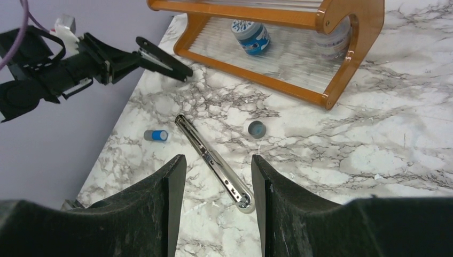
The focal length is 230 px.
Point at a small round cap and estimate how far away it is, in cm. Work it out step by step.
Position in the image: (257, 128)
Opposite edges: (251, 123), (263, 136)
Apparent span = sqrt((263 - 251)**2 + (136 - 123)**2) = 18 px
True span ~ 3.5 cm
Depth = focal length * true span / apparent span = 230 * 3.5 / 18 = 44.7 cm
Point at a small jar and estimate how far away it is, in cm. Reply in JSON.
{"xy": [332, 44], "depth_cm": 38.1}
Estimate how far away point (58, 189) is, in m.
0.70
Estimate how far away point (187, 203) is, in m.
0.48
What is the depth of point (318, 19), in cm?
27.9
